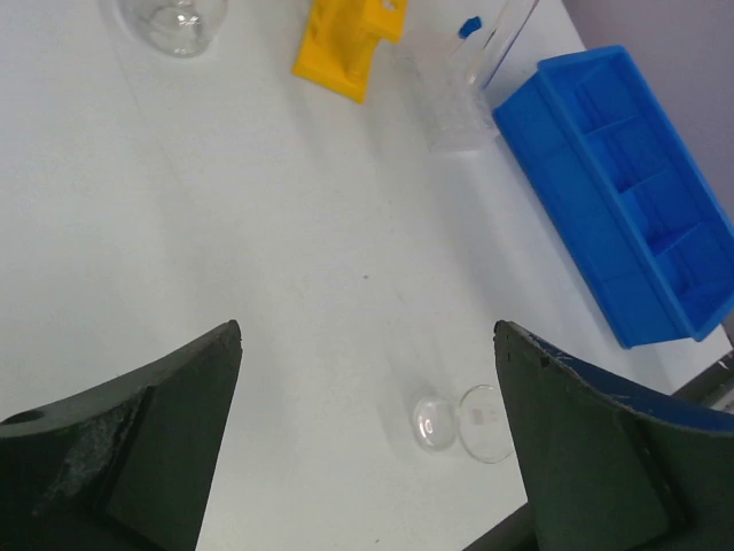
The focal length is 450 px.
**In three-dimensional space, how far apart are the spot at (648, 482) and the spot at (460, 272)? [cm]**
40.1 cm

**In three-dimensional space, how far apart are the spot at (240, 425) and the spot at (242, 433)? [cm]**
0.6 cm

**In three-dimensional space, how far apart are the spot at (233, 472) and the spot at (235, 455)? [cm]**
1.1 cm

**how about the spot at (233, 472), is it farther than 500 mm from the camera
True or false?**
false

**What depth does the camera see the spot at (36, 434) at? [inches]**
2.4 in

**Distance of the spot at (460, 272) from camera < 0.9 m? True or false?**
true

